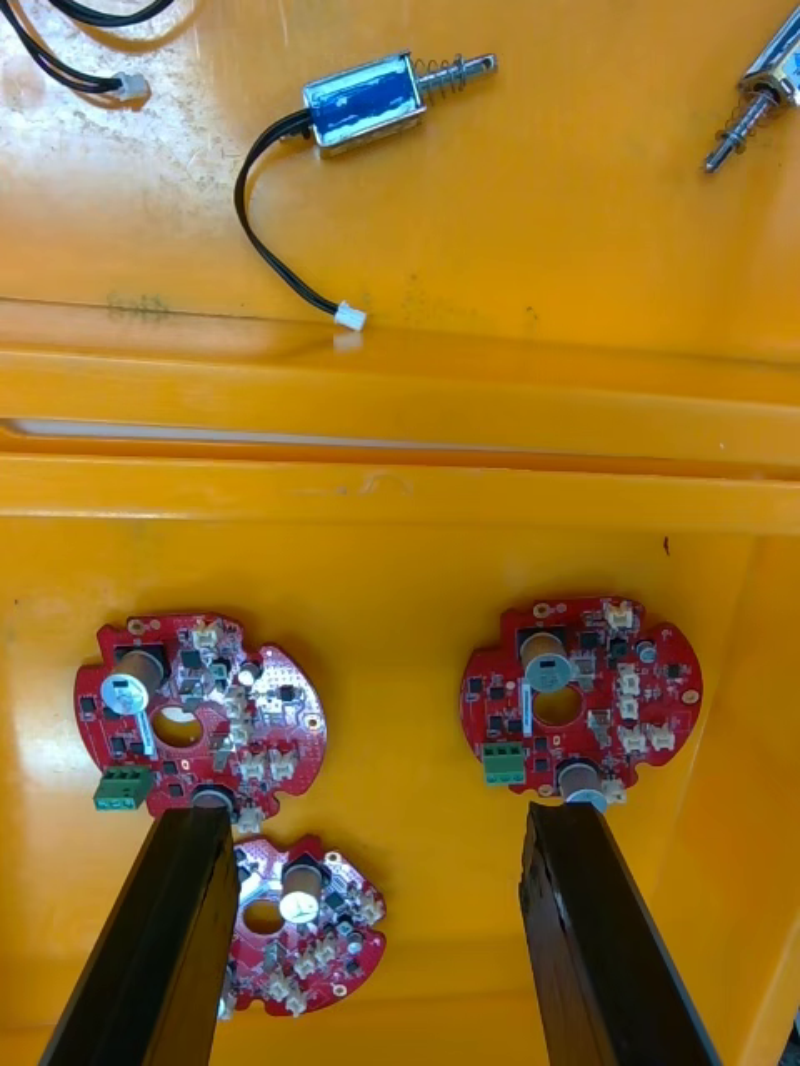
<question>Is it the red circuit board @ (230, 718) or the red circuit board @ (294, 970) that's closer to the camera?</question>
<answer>the red circuit board @ (230, 718)</answer>
